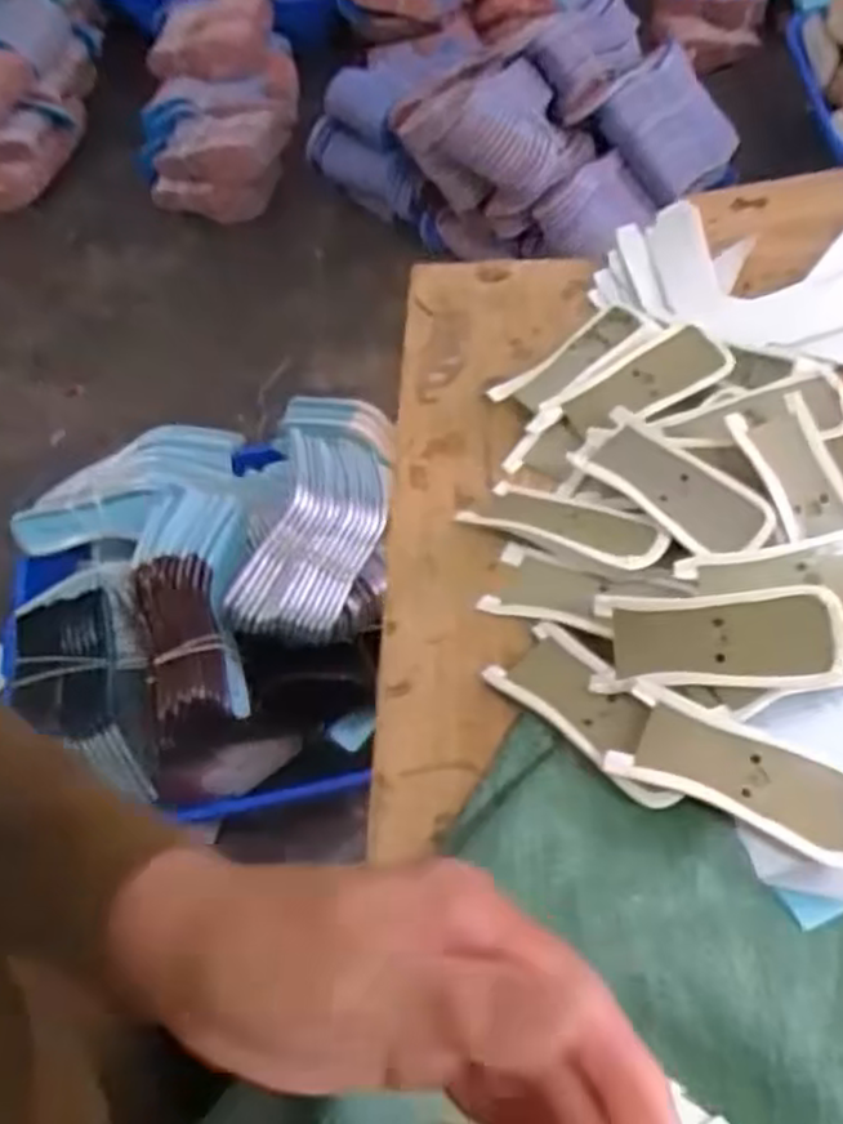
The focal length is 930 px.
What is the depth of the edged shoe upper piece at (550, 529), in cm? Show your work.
Edge pixels: (471, 503), (663, 554)
Real size ≈ 11.3 cm
Size in the image = √((663 - 471)² + (554 - 503)²) = 199 px
Depth = focal length · real size / size in the image = 930 · 11.3 / 199 = 52.8 cm
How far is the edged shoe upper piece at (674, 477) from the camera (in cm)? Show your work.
Edge pixels: (597, 437), (763, 546)
Real size ≈ 11.2 cm
Size in the image = √((763 - 597)² + (546 - 437)²) = 199 px
Depth = focal length · real size / size in the image = 930 · 11.2 / 199 = 52.3 cm
